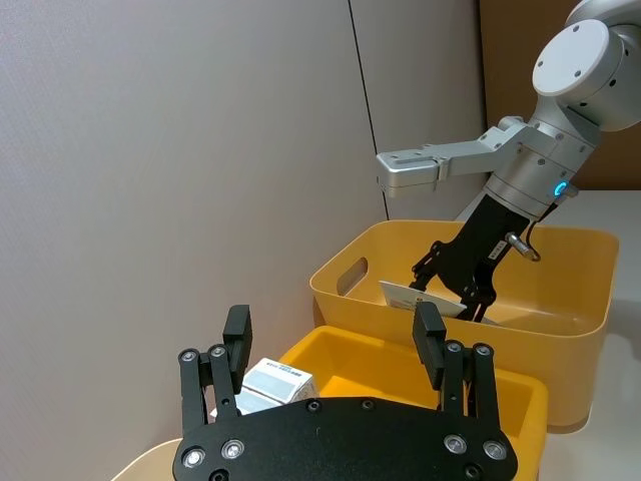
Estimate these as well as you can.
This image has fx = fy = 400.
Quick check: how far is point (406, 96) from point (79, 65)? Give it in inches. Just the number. 18.9
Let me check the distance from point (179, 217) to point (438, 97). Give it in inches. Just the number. 21.8
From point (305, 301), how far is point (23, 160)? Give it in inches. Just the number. 12.6
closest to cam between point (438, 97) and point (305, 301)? point (305, 301)
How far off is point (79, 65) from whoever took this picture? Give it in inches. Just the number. 11.0
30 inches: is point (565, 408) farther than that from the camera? Nope
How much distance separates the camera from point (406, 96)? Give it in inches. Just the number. 24.7
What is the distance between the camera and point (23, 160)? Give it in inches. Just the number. 10.2
